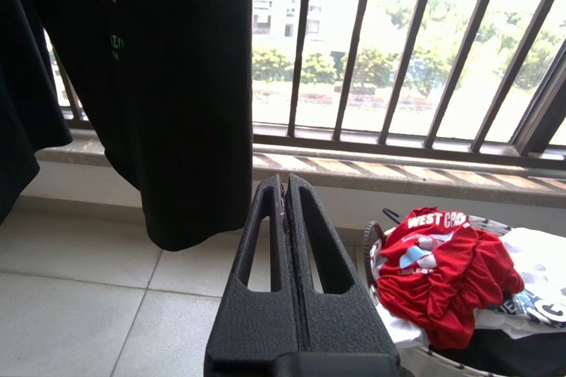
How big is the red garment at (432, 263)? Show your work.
Actual size ~ 19.7 cm
Endpoints: (395, 228), (478, 307)
Apparent size = sqrt((478 - 395)**2 + (307 - 228)**2) = 115 px
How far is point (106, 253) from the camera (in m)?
1.075
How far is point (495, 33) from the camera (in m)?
0.803
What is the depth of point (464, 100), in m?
0.915
